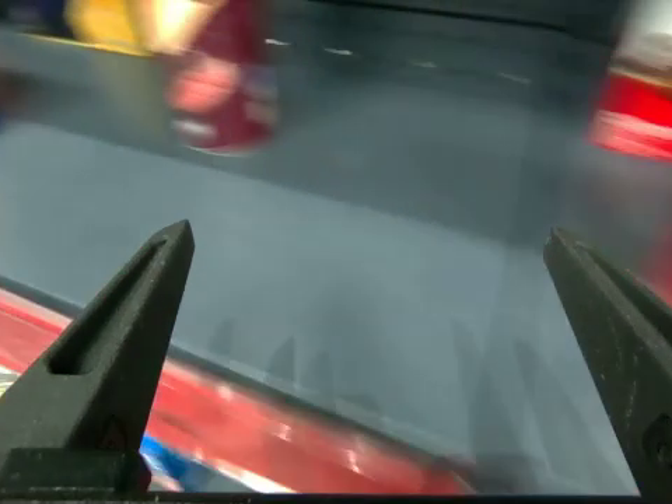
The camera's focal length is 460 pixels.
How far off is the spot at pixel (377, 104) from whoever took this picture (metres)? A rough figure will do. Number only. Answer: 0.31
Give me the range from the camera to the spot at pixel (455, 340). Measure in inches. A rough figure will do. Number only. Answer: 7
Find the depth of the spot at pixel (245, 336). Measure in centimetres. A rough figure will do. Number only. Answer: 19
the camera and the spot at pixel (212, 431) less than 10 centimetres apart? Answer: Nope
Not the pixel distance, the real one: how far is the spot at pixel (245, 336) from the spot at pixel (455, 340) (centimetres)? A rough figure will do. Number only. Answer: 9
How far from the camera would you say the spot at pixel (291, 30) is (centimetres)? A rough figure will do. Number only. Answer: 38
